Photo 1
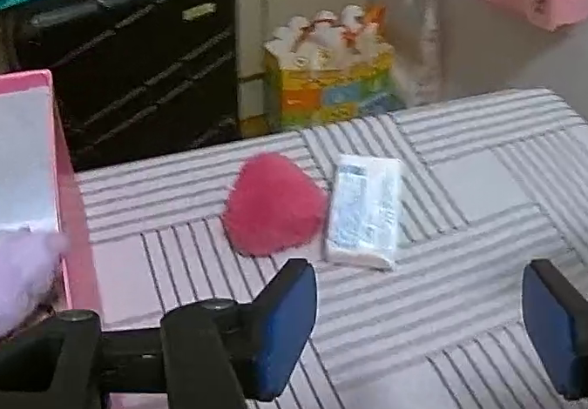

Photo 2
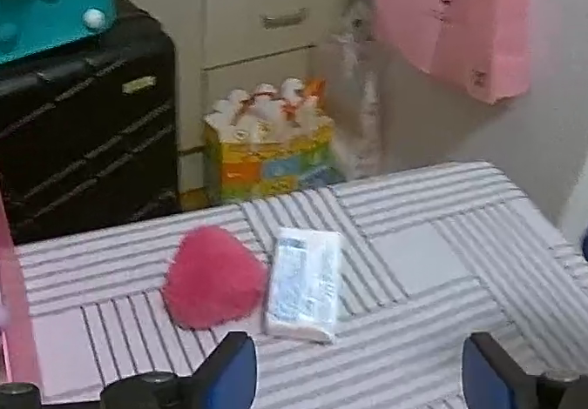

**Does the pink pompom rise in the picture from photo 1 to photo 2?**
no

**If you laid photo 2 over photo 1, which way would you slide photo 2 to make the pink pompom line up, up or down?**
up

